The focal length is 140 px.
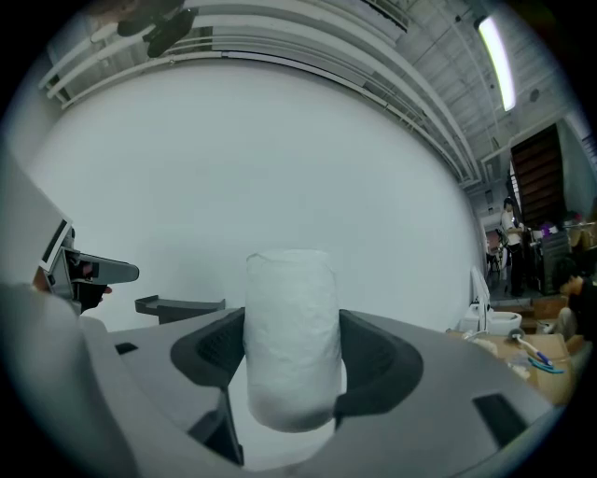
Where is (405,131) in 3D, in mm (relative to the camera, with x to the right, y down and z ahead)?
(1136, -1141, 1061)

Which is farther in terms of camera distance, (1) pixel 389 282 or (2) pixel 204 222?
(1) pixel 389 282

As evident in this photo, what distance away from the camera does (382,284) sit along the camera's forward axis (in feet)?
1.53

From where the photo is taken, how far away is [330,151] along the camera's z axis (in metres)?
0.53

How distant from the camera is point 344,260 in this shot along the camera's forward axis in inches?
16.94

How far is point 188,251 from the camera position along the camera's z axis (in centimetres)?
29.1

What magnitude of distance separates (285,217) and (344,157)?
413 mm

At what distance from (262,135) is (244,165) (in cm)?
16.3

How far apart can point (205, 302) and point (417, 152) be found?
1.83 m

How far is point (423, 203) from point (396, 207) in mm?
406

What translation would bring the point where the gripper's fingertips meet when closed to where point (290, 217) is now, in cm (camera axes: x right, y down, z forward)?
(-1.5, -11.2, 29.5)

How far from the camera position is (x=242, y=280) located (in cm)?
32.0

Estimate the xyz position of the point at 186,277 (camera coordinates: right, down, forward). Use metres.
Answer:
(-0.265, 0.093, 0.276)

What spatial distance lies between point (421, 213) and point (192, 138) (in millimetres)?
1187

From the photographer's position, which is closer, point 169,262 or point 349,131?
point 169,262

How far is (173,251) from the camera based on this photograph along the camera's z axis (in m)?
0.28

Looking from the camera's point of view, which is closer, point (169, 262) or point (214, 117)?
point (169, 262)

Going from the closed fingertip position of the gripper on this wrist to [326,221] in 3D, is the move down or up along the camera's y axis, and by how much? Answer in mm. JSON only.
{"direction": "up", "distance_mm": 106}

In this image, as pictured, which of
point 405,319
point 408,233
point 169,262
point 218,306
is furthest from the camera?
point 408,233

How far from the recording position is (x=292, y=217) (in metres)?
0.40

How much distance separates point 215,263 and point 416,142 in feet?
6.72

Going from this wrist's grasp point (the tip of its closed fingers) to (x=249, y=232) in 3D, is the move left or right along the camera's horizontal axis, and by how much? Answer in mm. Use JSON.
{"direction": "left", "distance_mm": 119}

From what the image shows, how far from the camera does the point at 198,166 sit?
0.34 m

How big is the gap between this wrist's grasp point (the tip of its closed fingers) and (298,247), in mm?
282

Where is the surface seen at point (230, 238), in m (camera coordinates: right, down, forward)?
(-0.169, 0.000, 0.334)

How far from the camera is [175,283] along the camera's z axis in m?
0.26

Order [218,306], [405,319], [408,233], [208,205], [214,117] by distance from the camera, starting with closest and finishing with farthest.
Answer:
[218,306] → [208,205] → [214,117] → [405,319] → [408,233]
